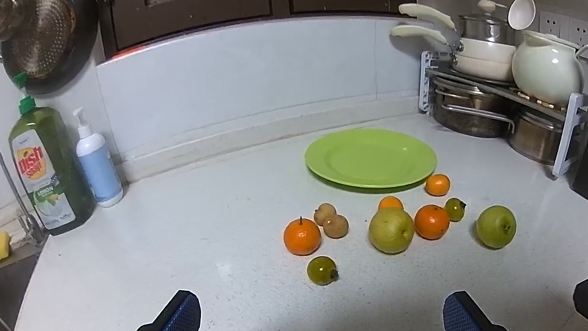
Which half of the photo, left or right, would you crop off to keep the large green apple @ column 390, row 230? Left
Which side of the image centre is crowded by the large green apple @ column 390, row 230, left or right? Right
